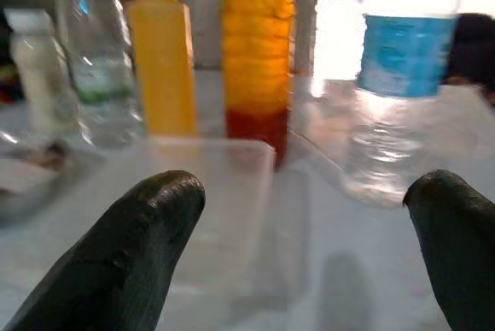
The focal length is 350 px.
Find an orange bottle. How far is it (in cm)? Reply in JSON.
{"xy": [162, 74], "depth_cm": 31.9}
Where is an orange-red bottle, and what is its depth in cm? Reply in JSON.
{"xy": [256, 62], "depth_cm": 28.9}
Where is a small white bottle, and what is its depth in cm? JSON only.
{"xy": [35, 71], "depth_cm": 38.3}
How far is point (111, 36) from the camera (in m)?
0.339
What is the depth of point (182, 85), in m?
0.325
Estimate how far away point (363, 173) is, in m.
0.313
